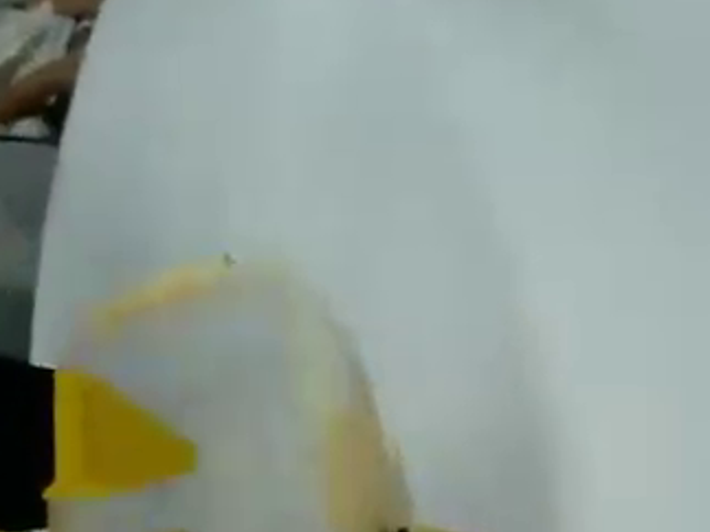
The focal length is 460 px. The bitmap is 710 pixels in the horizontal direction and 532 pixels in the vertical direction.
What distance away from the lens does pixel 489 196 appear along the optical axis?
0.702 ft

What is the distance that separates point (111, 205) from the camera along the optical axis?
0.920 ft

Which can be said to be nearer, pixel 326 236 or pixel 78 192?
pixel 326 236

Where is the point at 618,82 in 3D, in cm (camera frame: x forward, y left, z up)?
(22.4, -15.5, 10.8)

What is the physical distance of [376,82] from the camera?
26.2 cm

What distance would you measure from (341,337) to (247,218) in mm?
87

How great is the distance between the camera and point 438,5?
0.282 meters

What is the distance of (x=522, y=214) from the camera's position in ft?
0.677

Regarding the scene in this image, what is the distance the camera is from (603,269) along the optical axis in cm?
18.7

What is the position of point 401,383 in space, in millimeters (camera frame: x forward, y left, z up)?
(189, -20, -48)

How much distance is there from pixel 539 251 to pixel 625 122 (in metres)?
0.098

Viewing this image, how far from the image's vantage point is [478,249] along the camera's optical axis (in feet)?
0.671

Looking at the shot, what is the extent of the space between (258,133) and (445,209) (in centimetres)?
12.4

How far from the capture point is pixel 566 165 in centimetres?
21.1

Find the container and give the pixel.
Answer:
(273, 497)

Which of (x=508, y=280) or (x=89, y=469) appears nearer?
(x=89, y=469)

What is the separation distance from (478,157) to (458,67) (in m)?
0.068

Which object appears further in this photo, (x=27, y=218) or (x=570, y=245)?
(x=27, y=218)
